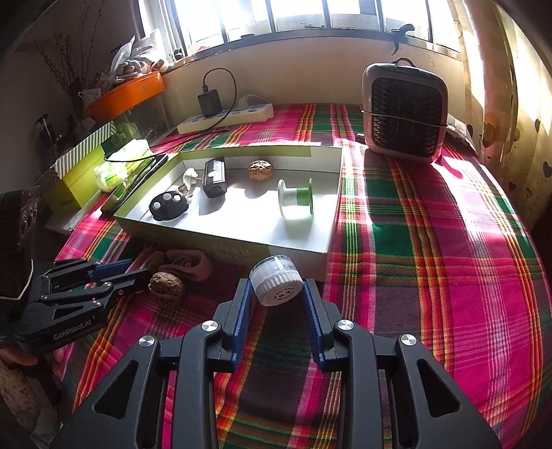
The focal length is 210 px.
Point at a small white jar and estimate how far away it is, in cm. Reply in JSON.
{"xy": [274, 274], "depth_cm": 11.1}
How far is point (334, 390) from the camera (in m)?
0.098
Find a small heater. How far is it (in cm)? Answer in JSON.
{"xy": [405, 114], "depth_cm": 19.6}
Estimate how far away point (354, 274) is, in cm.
15.2
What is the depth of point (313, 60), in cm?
40.2
